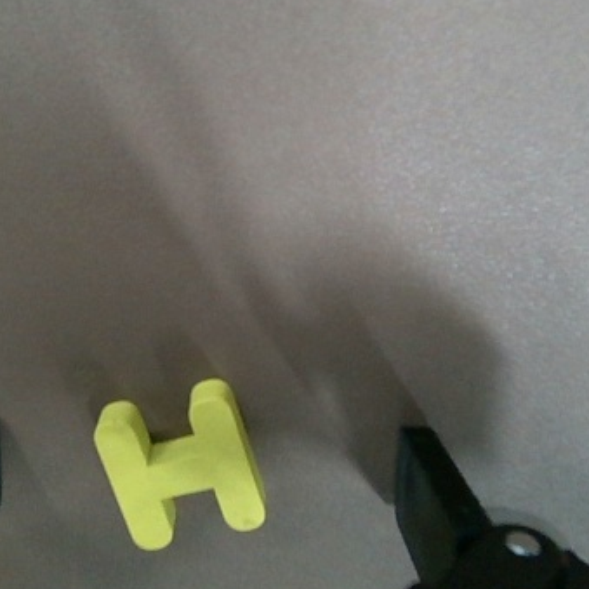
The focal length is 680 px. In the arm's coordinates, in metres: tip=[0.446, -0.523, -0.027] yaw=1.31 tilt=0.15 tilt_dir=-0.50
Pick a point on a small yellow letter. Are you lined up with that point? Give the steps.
Small yellow letter: pixel (150, 473)
Going straight down, the gripper lands at: (199, 456)
Gap right in the picture ≈ -0.008 m
Gap up in the picture ≈ 0.013 m (as if seen from straight overhead; perspective puts the point's pixel below the landing spot)
Picture right, in the arm's axes = (cos(yaw), sin(yaw)) = (cos(1.31), sin(1.31)) = (0.258, 0.966)
Picture up, in the arm's axes = (-sin(yaw), cos(yaw)) = (-0.966, 0.258)
Move = gap right · picture right + gap up · picture up = -0.008 · (0.258, 0.966) + 0.013 · (-0.966, 0.258) = (-0.015, -0.004) m
Goal = tip + move = (0.446, -0.523) + (-0.015, -0.004) = (0.431, -0.527) m
Distance to move = √((-0.015)² + (-0.004)²) = 0.016 m
Lined up (within 0.02 m)? 0.016 < 0.02, so yes
